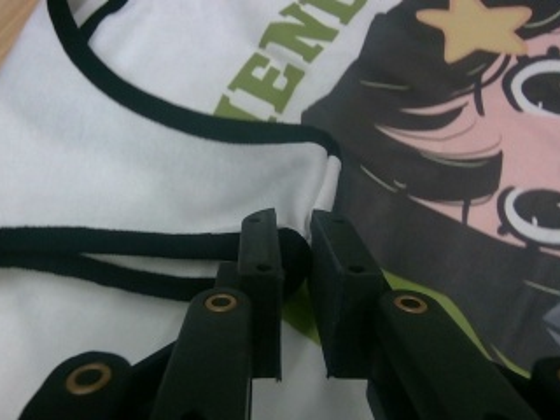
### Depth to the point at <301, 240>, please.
approximately 96 millimeters

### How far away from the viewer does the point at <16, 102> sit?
approximately 139 millimeters

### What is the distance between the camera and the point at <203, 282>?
approximately 98 millimeters

